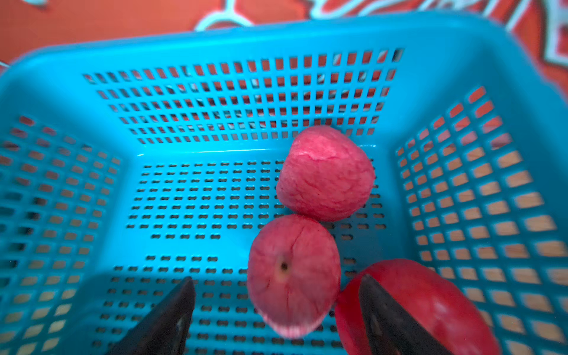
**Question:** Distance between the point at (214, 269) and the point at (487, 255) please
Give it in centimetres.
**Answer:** 19.4 centimetres

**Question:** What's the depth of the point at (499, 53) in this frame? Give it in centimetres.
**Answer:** 11.0 centimetres.

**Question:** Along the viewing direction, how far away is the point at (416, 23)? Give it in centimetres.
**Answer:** Approximately 12.6 centimetres.

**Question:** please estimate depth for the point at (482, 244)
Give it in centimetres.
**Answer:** Approximately 11.4 centimetres.

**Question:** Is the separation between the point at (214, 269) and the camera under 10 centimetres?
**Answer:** no

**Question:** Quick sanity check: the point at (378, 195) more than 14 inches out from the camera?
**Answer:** no

